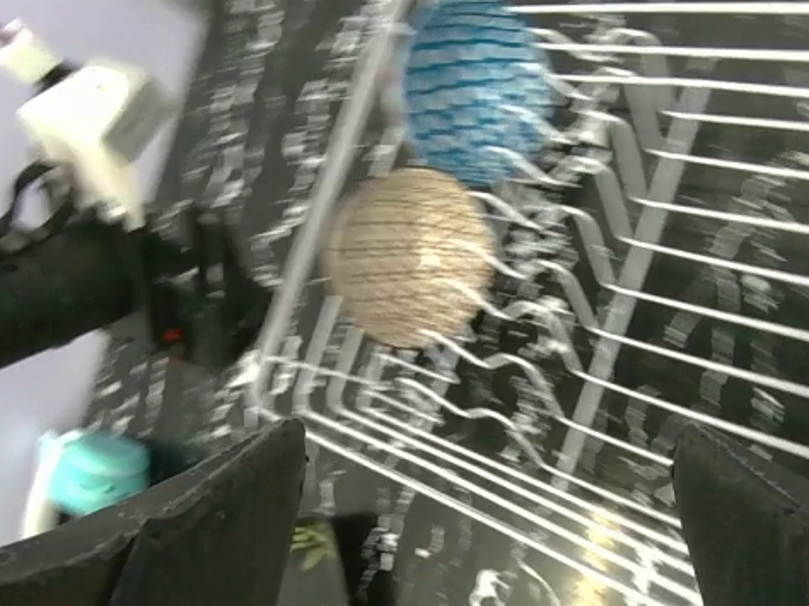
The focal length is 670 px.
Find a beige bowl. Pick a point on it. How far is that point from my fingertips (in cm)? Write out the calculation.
Where the fingertips would meet: pixel (481, 437), depth ≈ 14.9 cm
Beige bowl: pixel (412, 239), depth ≈ 45.6 cm
Ahead = object depth - fingertip depth = 45.6 - 14.9 = 30.7 cm
Right of the fingertips ≈ -5.1 cm
Down from the fingertips ≈ -9.5 cm
Total distance = √(ahead² + right² + down²) = √(30.7² + (-5.1)² + (-9.5)²) = 32.5 cm
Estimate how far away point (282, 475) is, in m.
0.133
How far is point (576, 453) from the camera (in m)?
0.437
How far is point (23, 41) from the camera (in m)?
0.306
